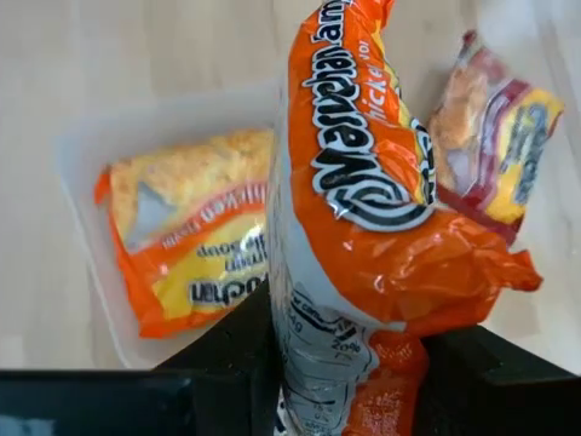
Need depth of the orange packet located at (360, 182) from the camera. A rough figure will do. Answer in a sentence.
From where the picture was taken, the orange packet located at (360, 182) is about 7 cm away.
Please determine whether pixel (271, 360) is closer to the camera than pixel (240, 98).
yep
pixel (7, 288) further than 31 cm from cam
nope
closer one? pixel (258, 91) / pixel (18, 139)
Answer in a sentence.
Checking pixel (258, 91) against pixel (18, 139), the one with less depth is pixel (18, 139).
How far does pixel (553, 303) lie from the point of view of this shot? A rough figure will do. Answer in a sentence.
The z-distance from the camera to pixel (553, 303) is 34 cm.
